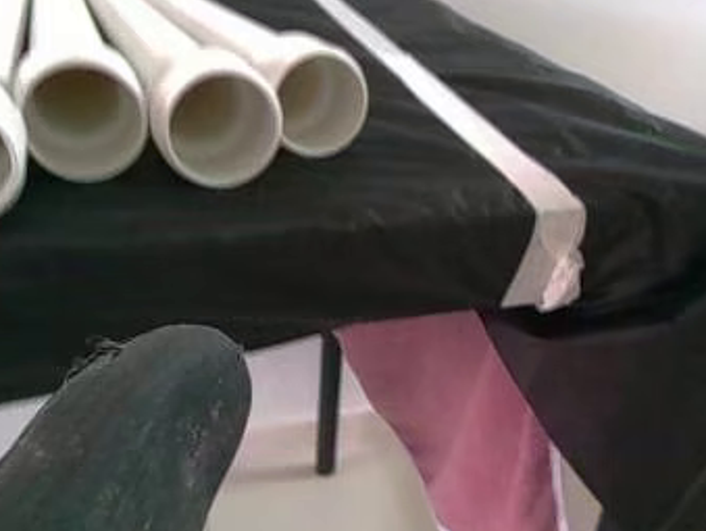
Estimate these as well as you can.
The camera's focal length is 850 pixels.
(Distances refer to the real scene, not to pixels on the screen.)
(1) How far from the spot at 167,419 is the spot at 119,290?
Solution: That's roughly 250 millimetres.
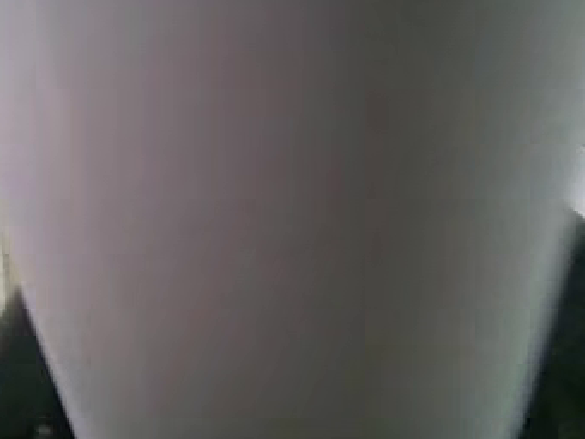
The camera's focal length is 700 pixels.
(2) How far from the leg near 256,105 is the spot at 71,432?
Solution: That's roughly 34 millimetres.
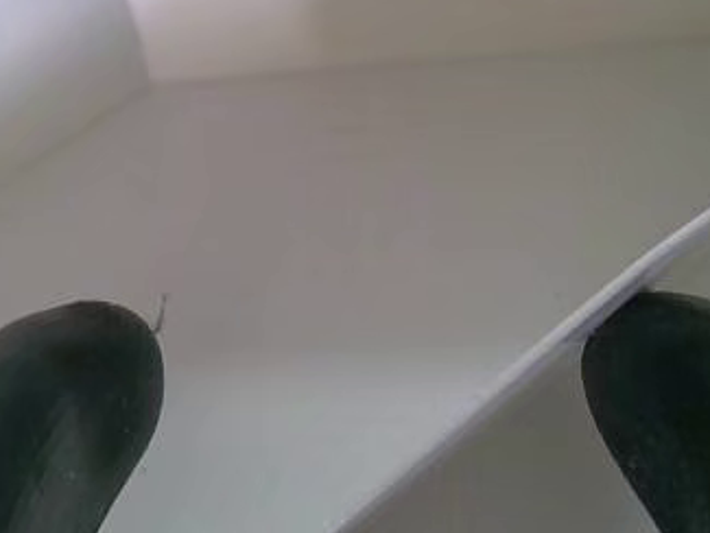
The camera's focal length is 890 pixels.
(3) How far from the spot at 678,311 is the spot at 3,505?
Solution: That's roughly 64 millimetres.
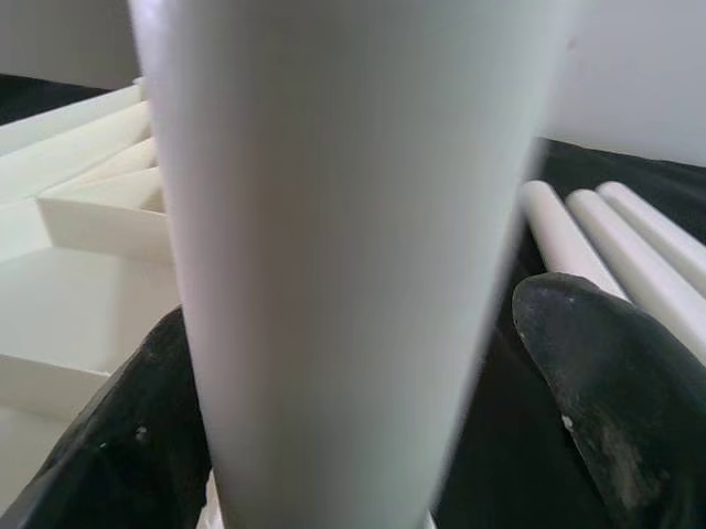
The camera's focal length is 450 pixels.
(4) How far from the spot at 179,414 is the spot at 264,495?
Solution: That's roughly 17 millimetres.
